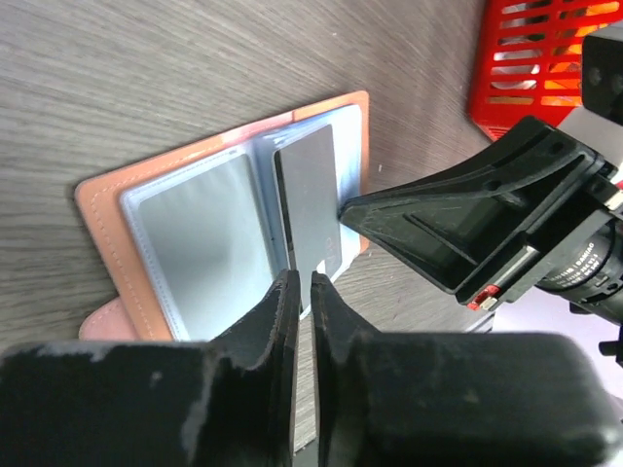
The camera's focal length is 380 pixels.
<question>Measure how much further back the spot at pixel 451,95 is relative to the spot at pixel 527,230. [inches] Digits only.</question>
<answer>6.2</answer>
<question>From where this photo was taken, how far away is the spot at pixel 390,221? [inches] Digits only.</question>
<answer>8.4</answer>
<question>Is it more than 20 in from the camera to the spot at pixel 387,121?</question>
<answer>no</answer>
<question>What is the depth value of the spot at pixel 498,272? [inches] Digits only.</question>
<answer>8.0</answer>
